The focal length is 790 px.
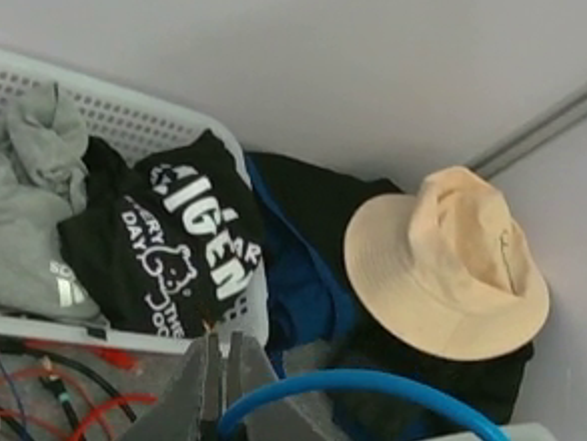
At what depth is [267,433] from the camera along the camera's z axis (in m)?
0.092

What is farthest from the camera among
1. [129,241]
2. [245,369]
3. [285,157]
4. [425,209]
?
[285,157]

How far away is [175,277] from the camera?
68.4 cm

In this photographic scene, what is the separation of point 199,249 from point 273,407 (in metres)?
0.599

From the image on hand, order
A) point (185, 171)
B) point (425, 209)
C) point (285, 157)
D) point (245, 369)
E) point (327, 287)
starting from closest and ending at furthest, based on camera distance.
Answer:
point (245, 369), point (185, 171), point (327, 287), point (425, 209), point (285, 157)

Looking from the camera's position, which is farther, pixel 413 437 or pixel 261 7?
pixel 413 437

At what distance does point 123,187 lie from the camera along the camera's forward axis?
0.699 metres

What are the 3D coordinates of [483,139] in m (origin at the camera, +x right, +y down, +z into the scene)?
(0.246, -0.105, 1.051)

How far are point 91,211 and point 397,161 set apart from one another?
503 millimetres

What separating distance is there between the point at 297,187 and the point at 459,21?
26.7 centimetres

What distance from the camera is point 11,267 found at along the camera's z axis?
0.625 metres

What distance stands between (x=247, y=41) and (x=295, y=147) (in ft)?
0.704

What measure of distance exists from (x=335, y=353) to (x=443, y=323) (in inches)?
4.96

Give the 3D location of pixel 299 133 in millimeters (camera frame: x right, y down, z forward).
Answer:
(5, -103, 944)

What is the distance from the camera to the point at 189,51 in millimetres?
774

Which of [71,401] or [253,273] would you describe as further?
[253,273]

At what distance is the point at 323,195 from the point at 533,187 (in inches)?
11.18

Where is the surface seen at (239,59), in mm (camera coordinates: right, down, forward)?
(-56, -163, 803)

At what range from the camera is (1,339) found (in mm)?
655

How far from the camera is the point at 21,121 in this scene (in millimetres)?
683

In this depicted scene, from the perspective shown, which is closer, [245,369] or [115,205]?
[245,369]

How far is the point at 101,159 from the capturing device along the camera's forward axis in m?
0.745

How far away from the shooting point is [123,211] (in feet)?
2.168
